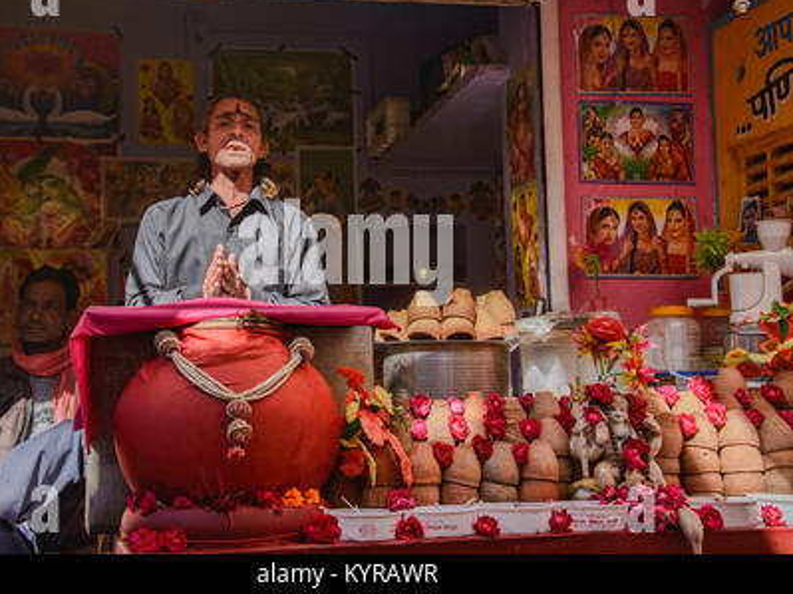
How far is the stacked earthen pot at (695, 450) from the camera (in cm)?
369.3
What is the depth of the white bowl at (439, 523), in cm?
330.1
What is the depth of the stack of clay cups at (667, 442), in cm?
367.2
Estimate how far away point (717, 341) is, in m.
5.336
